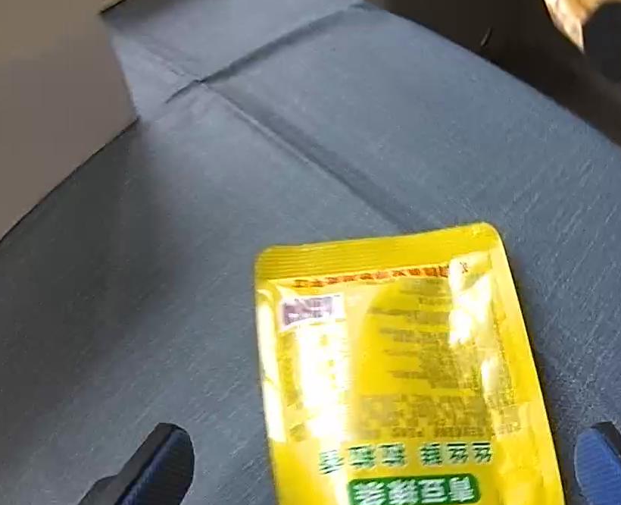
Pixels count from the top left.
Q1. Compare the depth of the point at (x=302, y=364) and the point at (x=470, y=61). Which is farther?
A1. the point at (x=470, y=61)

Q2. What's the difference between how far the point at (x=416, y=203) is and how far the yellow snack pouch at pixel (x=408, y=412) is from the camera, in inches?
A2. 2.4 in

Q3. Does the blue-grey cushion at pixel (x=397, y=132) lie beyond 10 in of the camera? True or false?
A3. false

Q4. Is the point at (x=482, y=158) more remote from the camera than the point at (x=121, y=452)? True or false?
A4. true

